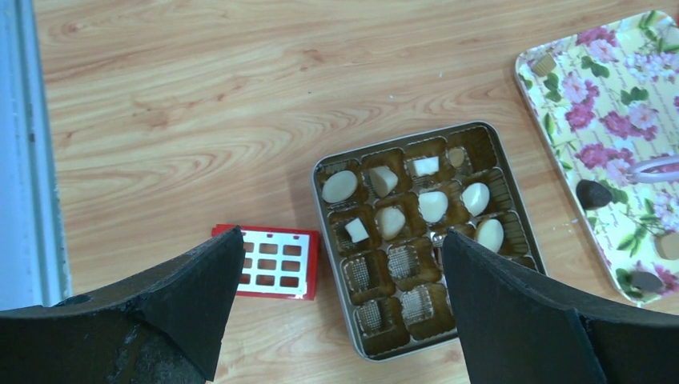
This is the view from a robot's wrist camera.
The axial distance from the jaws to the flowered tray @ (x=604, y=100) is 255 millimetres.
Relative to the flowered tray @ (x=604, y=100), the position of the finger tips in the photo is lower.
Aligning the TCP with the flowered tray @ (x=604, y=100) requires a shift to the right.
